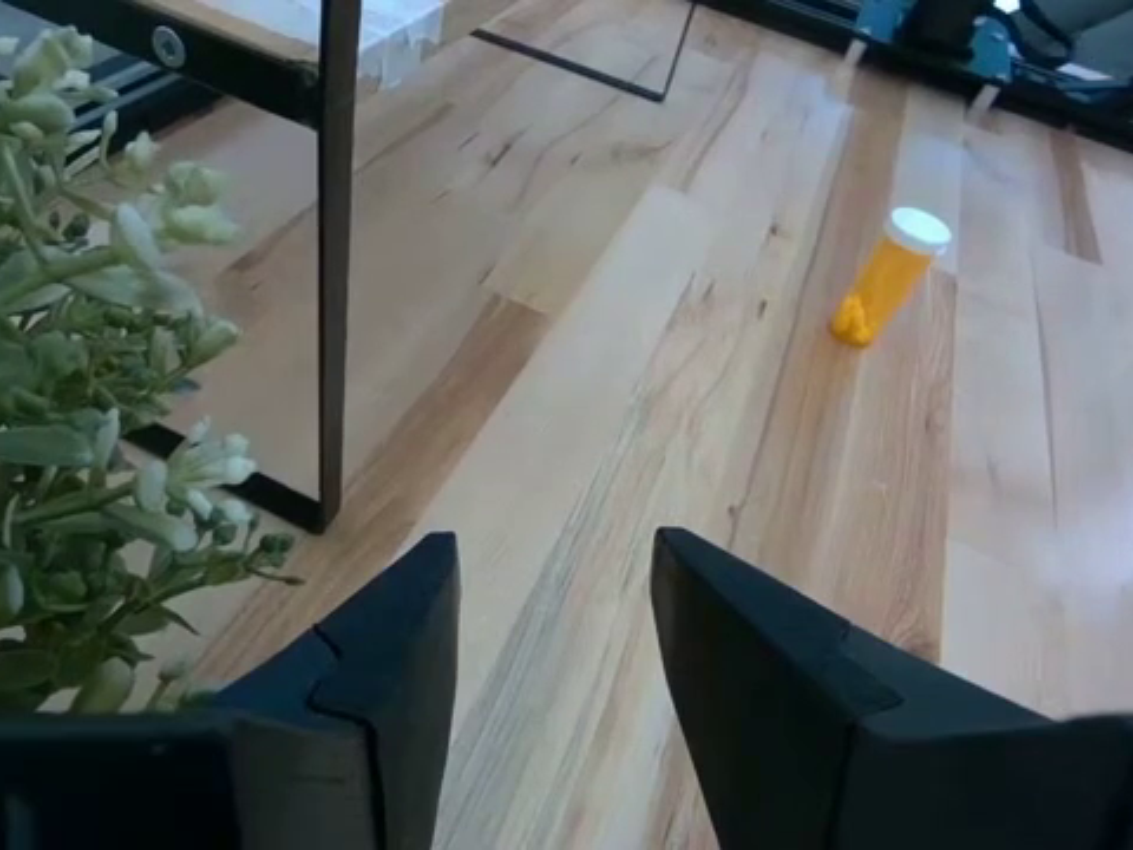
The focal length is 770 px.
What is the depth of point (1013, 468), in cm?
32.5
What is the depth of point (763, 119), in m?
0.52
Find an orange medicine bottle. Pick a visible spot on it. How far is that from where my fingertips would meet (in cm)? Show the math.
Where the fingertips would meet: pixel (555, 566), depth: about 11.0 cm
Orange medicine bottle: pixel (914, 239), depth: about 31.9 cm
Ahead = object depth - fingertip depth = 31.9 - 11.0 = 20.9 cm
Right of the fingertips: about 17.1 cm
Down from the fingertips: about -10.0 cm
Straight-line distance = sqrt(ahead^2 + right^2 + down^2) = sqrt(20.9^2 + 17.1^2 + (-10.0)^2) = 28.8 cm
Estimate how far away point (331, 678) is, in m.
0.07
